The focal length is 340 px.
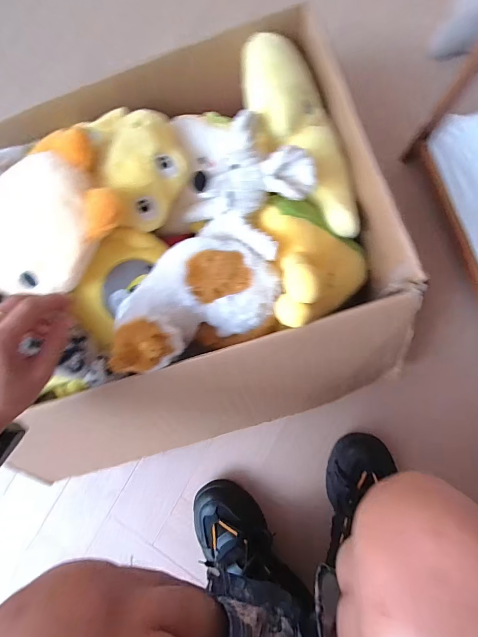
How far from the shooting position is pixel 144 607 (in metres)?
0.26

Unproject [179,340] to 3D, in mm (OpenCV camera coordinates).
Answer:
(-71, 26, 409)

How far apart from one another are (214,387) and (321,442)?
27.1 cm

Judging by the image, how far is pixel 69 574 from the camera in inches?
9.98

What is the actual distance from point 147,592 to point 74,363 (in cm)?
25.9

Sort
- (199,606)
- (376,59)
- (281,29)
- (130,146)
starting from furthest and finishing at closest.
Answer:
(376,59) → (281,29) → (130,146) → (199,606)

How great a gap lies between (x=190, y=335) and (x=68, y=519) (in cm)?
48.4

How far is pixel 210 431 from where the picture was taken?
1.743 feet

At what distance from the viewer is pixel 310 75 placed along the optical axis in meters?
0.47

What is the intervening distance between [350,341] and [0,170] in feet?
1.66

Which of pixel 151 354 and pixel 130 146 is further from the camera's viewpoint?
pixel 130 146

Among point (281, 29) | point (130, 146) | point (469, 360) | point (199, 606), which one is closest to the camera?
point (199, 606)

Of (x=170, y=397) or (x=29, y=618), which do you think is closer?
(x=29, y=618)

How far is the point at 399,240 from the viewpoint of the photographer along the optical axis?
0.40m

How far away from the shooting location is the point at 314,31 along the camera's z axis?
1.467 ft

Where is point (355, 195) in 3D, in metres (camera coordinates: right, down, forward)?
(0.161, -0.170, 0.475)

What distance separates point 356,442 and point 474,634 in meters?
0.42

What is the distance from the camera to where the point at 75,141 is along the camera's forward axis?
417mm

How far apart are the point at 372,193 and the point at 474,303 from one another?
1.055 feet

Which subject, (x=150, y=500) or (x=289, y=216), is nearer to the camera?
(x=289, y=216)

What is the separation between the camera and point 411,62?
69.6cm

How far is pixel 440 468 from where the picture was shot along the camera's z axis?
0.62 meters

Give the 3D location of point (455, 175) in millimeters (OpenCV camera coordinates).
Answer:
(375, -248, 594)
